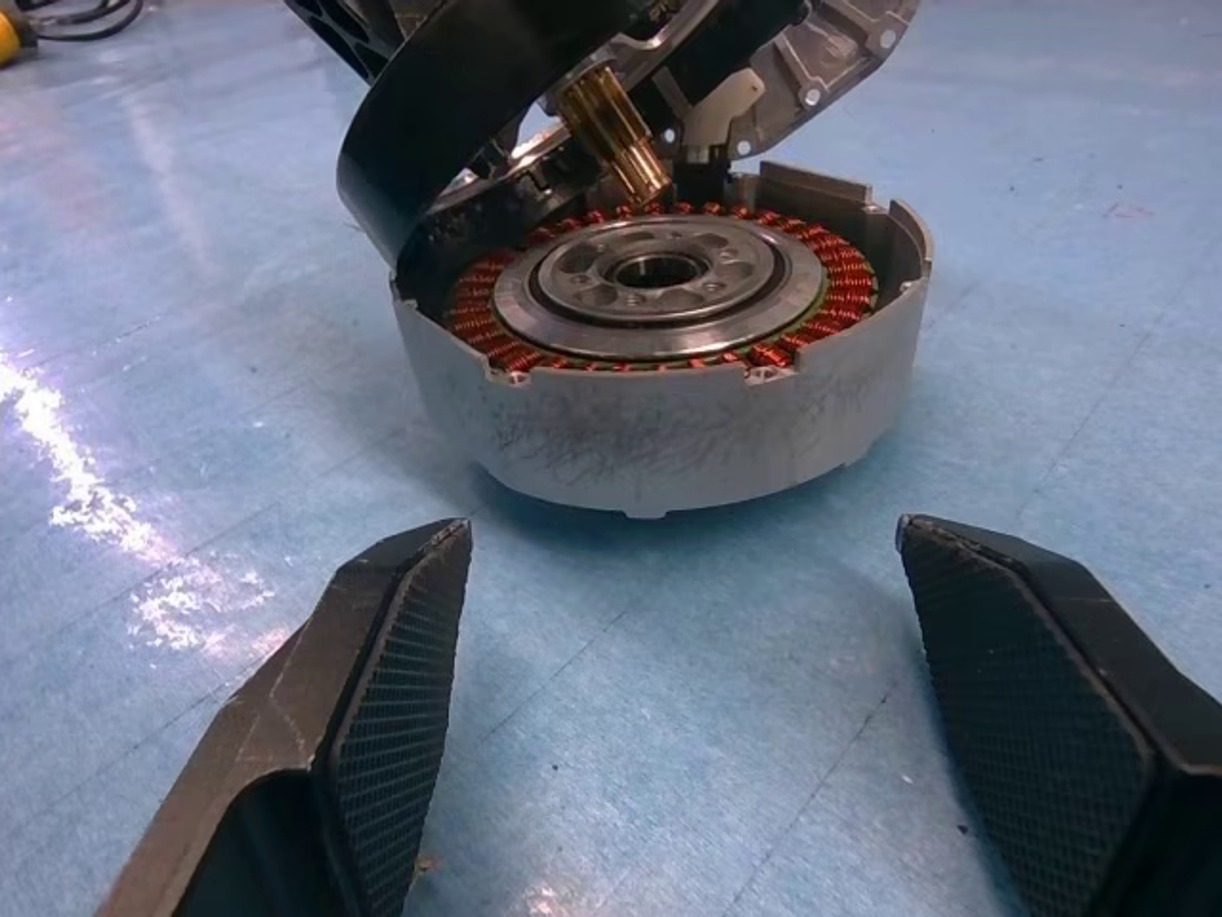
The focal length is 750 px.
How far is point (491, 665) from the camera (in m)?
0.112
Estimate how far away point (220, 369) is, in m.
0.190
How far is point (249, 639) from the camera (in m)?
0.121
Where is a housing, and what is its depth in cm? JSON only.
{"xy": [659, 381], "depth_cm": 9.9}
